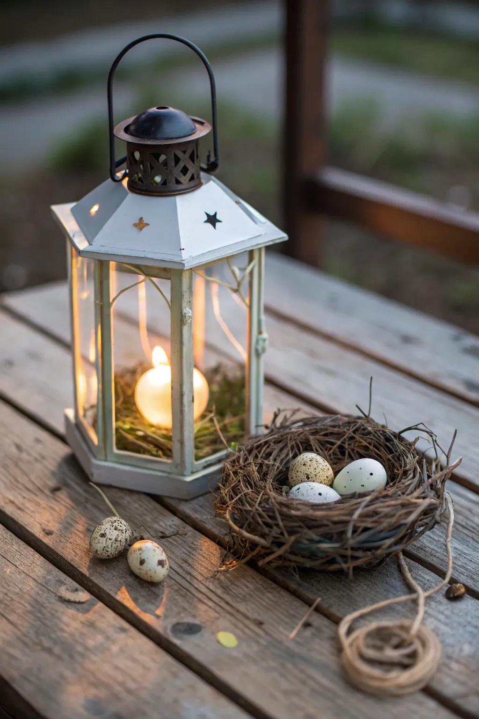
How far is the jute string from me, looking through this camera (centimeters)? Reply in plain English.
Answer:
Estimated at 87.7 cm.
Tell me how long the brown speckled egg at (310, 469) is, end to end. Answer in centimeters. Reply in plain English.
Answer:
Best guess, 3.0 cm.
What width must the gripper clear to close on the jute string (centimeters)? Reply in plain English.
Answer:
It's about 6.7 cm across.
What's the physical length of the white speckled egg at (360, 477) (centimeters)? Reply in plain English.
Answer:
It's about 3.8 cm long.
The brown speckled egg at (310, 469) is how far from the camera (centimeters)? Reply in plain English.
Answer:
Close to 95.9 cm.
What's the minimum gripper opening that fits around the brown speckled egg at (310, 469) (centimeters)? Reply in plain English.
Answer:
Around 2.1 cm, I'd say.
